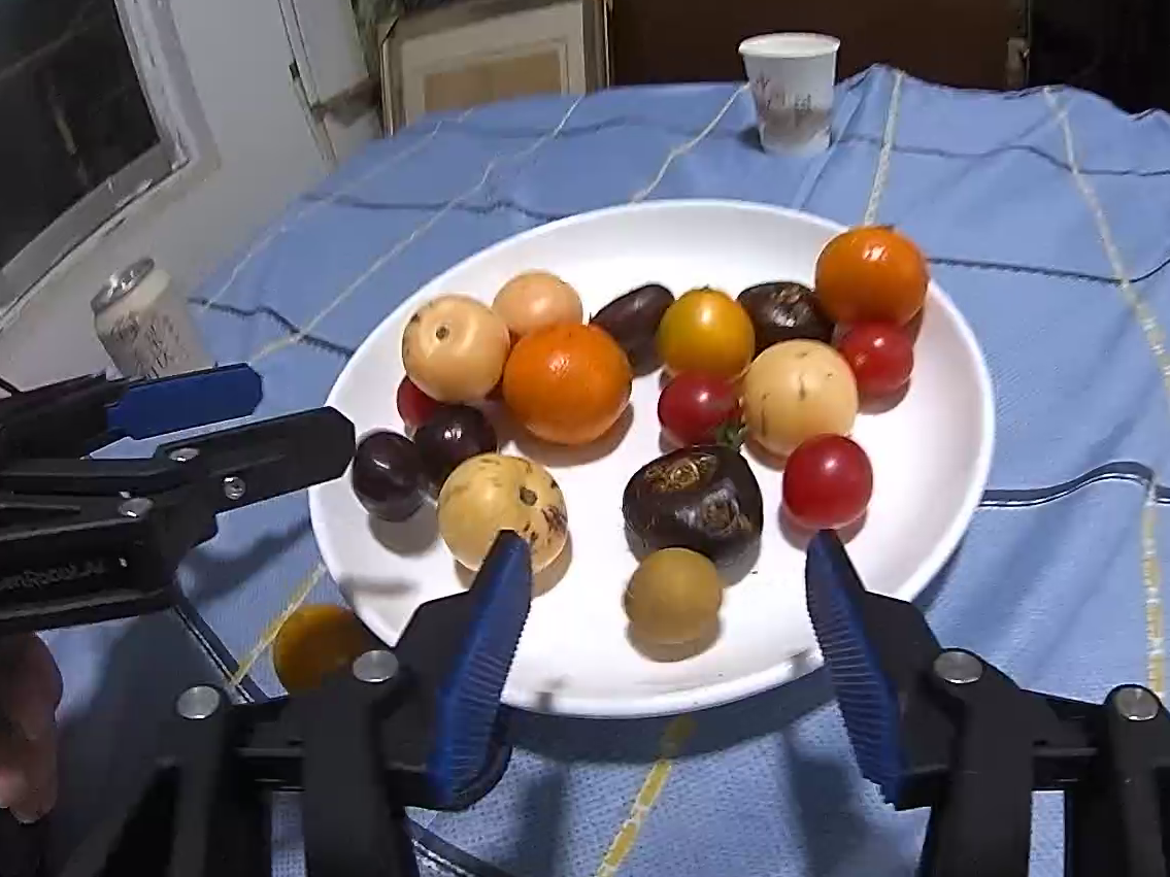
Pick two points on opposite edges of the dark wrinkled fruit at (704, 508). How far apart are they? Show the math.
Actual span ~ 4.4 cm
Opposite edges: (623, 508), (762, 508)
Span in pixels = 762 - 623 = 139 px
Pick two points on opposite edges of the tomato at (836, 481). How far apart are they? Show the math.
Actual span ~ 2.8 cm
Opposite edges: (782, 481), (872, 481)
Span in pixels = 872 - 782 = 90 px
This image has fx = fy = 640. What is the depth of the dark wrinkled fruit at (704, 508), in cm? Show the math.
Depth = focal length * actual span / span in pixels = 640 * 4.4 / 139 = 20.3 cm
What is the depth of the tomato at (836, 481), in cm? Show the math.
Depth = focal length * actual span / span in pixels = 640 * 2.8 / 90 = 19.9 cm
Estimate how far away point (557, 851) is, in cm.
13.9
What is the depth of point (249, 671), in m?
0.186
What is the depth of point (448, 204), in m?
0.470
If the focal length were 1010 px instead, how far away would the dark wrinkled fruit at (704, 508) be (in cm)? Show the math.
Depth = focal length * actual span / span in pixels = 1010 * 4.4 / 139 = 32.0 cm
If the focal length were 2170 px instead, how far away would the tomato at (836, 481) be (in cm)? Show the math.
Depth = focal length * actual span / span in pixels = 2170 * 2.8 / 90 = 67.5 cm
